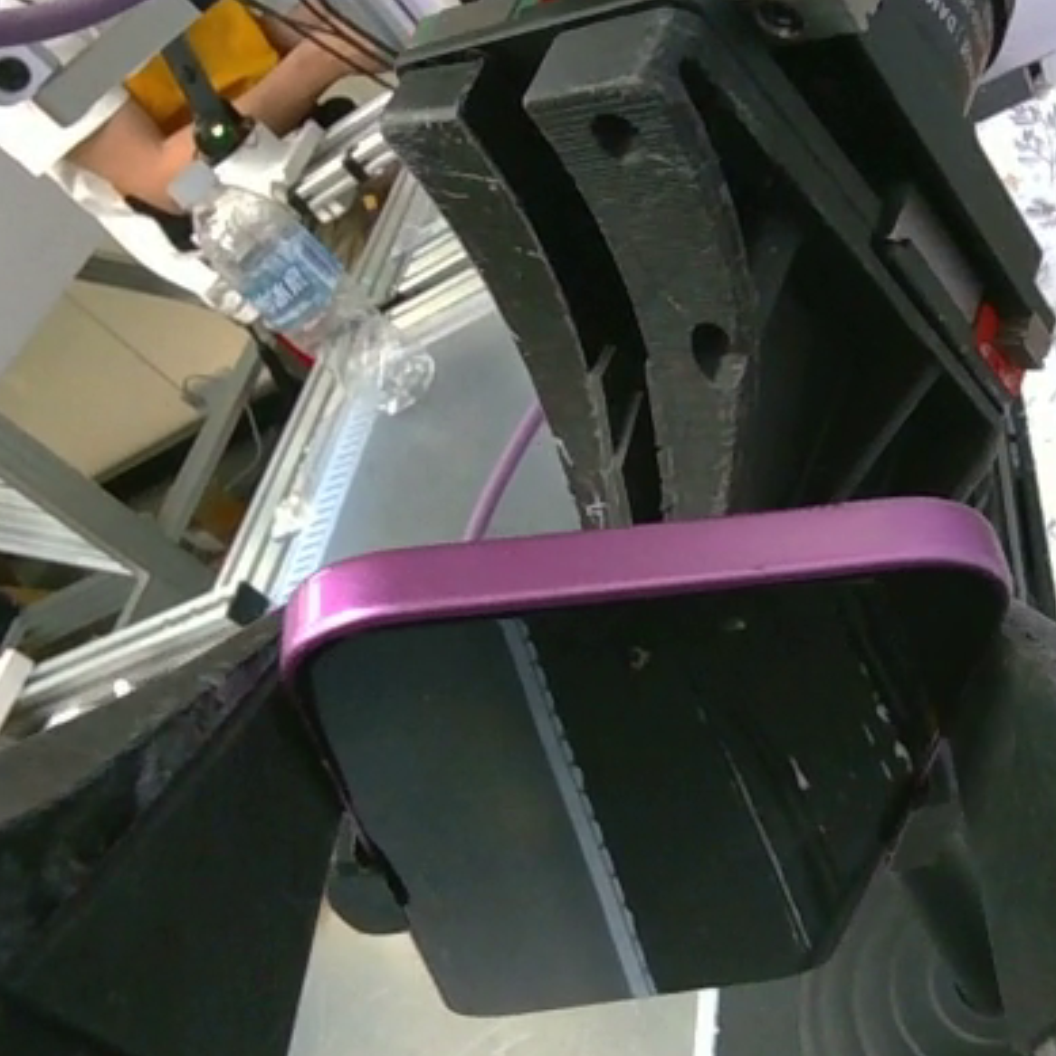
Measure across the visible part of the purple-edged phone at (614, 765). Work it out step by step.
Physical size ≈ 6.4 cm
Opposite edges: (344, 794), (941, 731)
Size in the image = √((941 − 344)² + (794 − 731)²) = 600 px
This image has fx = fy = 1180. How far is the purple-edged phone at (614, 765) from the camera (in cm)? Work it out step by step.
Depth = focal length × physical size / size in the image = 1180 × 6.4 / 600 = 12.6 cm
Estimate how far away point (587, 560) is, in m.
0.11
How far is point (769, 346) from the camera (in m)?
0.17
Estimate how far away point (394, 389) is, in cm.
87.1
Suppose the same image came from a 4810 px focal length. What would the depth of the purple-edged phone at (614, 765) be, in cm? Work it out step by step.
Depth = focal length × physical size / size in the image = 4810 × 6.4 / 600 = 51.3 cm
